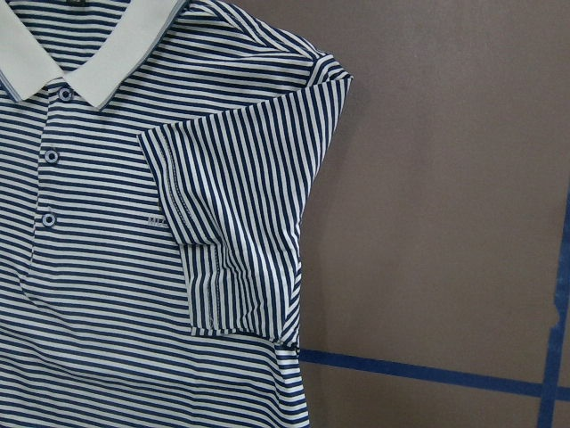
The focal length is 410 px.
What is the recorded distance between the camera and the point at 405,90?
301 millimetres

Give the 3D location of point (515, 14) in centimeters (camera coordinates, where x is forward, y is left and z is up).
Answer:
(29.3, -16.4, 14.1)

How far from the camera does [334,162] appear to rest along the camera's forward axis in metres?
0.308

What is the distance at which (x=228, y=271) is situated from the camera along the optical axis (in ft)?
1.008

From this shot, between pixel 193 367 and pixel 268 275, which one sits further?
pixel 193 367

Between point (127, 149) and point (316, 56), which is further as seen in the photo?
point (127, 149)

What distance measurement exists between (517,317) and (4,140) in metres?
0.415

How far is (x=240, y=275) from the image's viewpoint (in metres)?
0.298

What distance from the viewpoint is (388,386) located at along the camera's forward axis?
0.985 feet

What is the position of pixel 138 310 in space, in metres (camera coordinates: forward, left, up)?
(0.314, 0.113, -0.075)

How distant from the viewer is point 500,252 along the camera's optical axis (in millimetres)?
293

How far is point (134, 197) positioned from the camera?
1.039ft

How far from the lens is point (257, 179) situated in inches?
12.04

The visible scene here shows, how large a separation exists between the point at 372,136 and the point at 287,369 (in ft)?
0.584

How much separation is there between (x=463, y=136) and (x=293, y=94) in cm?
12.6

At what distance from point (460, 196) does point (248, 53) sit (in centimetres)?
18.9

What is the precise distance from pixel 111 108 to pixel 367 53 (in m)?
0.200

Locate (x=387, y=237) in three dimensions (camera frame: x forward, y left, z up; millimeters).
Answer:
(302, -75, -18)

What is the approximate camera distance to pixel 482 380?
294 mm

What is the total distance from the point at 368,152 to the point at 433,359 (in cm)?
15.7

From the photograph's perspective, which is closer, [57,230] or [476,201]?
[476,201]
